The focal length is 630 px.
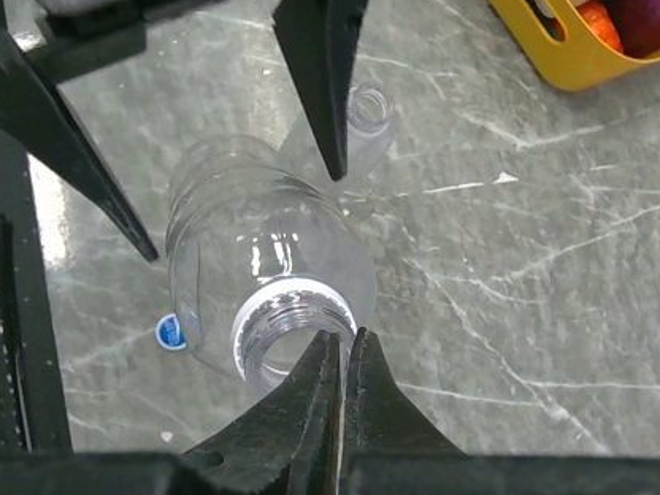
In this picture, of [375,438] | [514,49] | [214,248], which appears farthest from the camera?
[514,49]

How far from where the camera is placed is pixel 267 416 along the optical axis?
0.299 ft

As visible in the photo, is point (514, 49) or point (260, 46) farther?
point (514, 49)

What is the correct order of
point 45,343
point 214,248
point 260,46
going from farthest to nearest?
1. point 260,46
2. point 45,343
3. point 214,248

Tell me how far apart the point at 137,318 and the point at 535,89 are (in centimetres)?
42.9

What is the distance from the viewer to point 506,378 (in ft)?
1.89

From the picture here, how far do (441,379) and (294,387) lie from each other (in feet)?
1.58

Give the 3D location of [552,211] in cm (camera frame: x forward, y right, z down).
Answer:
(60.1, 21.9, -3.5)

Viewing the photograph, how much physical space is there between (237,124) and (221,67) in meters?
0.05

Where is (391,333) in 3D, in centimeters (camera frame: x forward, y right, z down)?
(55.9, 5.5, 7.8)

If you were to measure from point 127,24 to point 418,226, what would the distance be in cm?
39.6

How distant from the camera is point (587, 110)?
0.62 metres

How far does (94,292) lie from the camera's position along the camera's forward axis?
20.38 inches

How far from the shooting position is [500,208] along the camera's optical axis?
1.939 ft

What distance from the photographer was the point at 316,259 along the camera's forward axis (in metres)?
0.18

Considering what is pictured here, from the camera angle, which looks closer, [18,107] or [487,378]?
[18,107]

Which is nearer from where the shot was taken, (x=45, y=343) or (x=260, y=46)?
(x=45, y=343)

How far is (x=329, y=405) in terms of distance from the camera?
0.319 ft

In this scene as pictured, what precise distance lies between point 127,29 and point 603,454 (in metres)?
0.57

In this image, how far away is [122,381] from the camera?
1.688 ft

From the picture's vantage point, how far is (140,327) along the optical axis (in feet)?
1.71

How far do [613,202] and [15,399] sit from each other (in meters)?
0.57

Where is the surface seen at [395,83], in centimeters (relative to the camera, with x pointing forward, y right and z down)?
(58.3, 6.2, -15.2)
